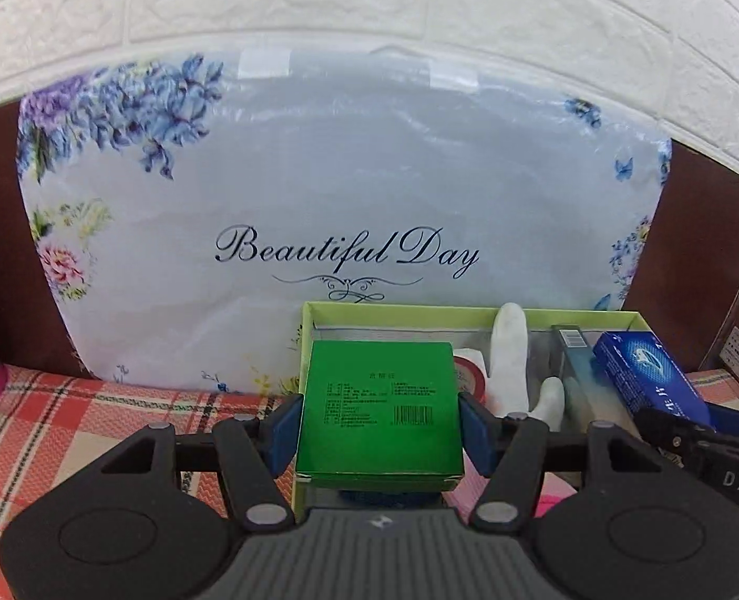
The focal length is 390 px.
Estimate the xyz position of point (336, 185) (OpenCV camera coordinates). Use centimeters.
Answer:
(-2.0, -6.8, 22.5)

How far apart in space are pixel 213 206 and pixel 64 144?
12.2 cm

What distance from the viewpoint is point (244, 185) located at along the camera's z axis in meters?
0.220

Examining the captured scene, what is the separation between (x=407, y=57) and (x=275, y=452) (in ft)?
0.698

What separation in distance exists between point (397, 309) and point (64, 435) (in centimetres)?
29.4

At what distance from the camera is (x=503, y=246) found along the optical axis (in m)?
0.256

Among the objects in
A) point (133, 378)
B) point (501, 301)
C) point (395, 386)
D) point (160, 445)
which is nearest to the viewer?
point (160, 445)

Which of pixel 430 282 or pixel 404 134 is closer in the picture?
pixel 404 134

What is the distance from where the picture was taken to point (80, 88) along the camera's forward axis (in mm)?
173

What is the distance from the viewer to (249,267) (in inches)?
9.86

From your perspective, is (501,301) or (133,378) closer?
(501,301)

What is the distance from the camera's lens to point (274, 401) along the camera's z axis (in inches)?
12.21

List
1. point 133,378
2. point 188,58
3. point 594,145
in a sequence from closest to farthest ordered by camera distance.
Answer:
point 188,58, point 594,145, point 133,378

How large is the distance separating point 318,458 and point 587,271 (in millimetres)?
252

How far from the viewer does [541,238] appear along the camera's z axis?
0.255 meters

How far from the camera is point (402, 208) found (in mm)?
237

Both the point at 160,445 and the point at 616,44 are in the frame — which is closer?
the point at 160,445

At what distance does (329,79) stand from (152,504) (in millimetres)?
210

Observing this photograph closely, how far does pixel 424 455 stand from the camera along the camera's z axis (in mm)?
125

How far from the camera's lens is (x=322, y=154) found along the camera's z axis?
21.4 cm

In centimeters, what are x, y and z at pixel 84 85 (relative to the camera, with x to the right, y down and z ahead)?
(-18.5, -13.8, 17.3)

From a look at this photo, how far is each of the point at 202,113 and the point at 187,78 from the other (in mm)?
25

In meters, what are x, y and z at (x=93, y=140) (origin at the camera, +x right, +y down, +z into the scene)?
(-0.177, -0.102, 0.188)
